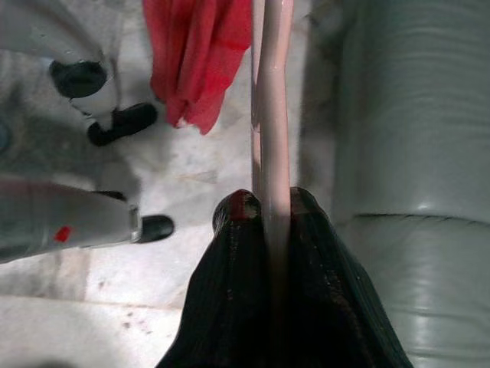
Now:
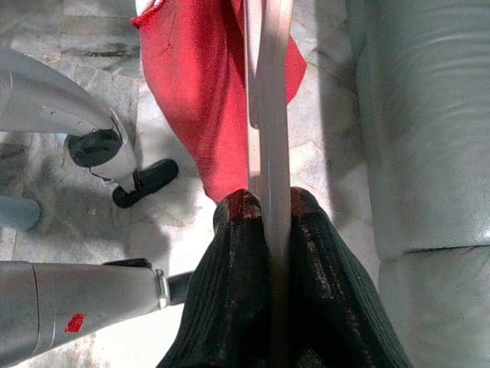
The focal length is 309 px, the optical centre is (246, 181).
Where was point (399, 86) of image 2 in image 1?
[376, 67]
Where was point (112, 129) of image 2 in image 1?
[98, 63]
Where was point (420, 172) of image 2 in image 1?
[379, 148]
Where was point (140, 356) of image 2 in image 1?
[103, 285]
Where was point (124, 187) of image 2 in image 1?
[101, 125]
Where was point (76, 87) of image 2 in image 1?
[65, 12]
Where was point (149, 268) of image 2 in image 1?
[125, 203]
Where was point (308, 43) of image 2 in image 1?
[302, 8]
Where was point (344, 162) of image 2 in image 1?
[315, 132]
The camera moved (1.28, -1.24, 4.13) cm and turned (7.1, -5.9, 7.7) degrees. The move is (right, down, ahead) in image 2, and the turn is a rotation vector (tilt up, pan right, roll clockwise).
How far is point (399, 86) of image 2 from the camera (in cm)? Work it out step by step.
Match in image 1: (376, 67)
Lens distortion: small
With the camera's turn undone = (376, 67) rotated by (-7.1, 5.9, -7.7) degrees = (394, 86)
Disparity in x = 394 - 399 = -5 px, too small to triangulate
Depth ≈ 50.3 cm
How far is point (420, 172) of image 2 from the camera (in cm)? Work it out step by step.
Match in image 1: (379, 148)
Lens distortion: small
With the camera's turn undone = (379, 148) rotated by (-7.1, 5.9, -7.7) degrees = (414, 165)
Disparity in y = 165 - 172 = -7 px, too small to triangulate
Depth ≈ 45.8 cm
